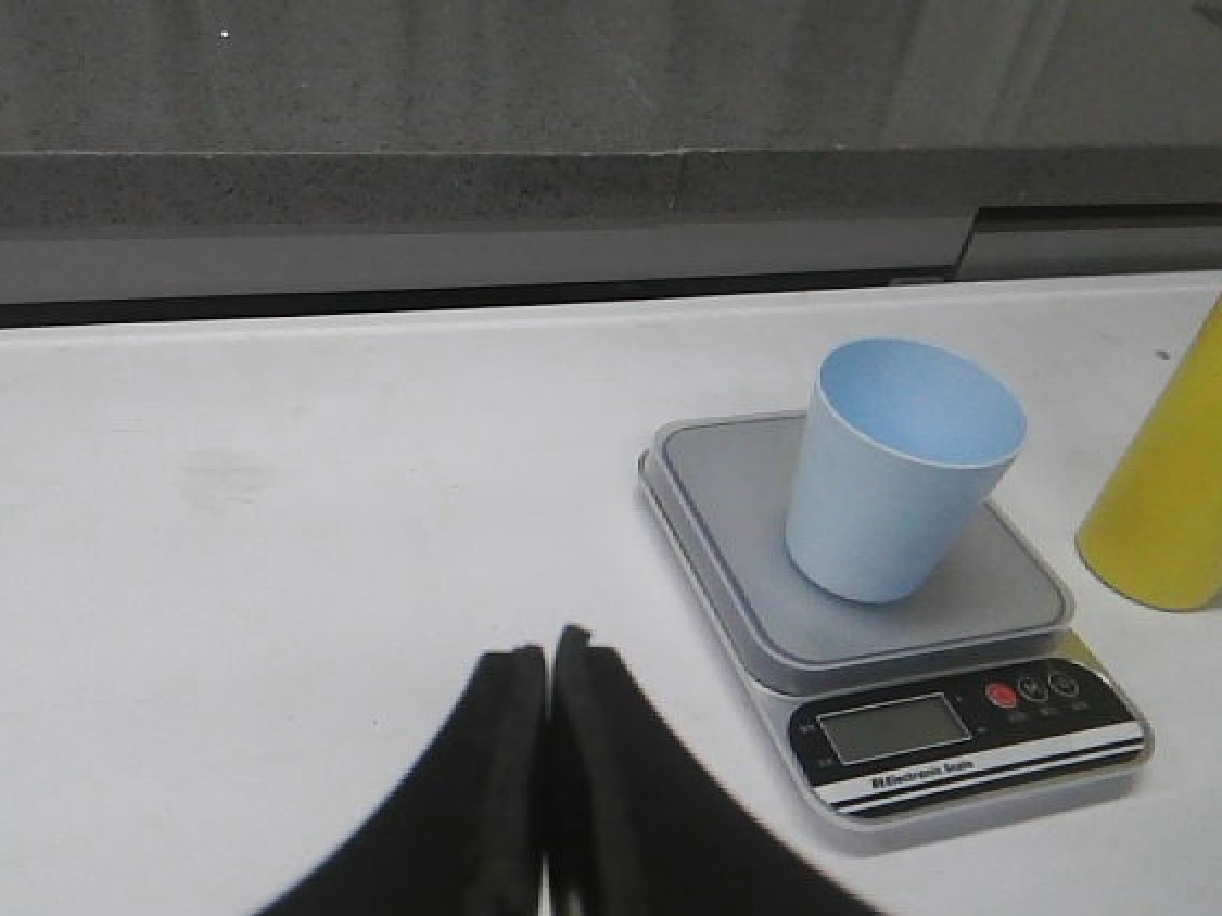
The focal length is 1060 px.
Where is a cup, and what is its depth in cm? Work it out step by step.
Location: (914, 433)
Edges: (856, 599), (940, 348)
Span in the image = √((940 - 856)² + (599 - 348)²) = 265 px
Actual span ≈ 10.1 cm
Depth = focal length × actual span / span in the image = 1060 × 10.1 / 265 = 40.4 cm
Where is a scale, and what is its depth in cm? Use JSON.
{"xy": [951, 704], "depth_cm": 40.3}
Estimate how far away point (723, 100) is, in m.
0.639
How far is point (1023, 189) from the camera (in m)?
0.657
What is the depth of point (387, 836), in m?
0.078
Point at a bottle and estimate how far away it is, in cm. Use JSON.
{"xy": [1160, 532], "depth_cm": 46.9}
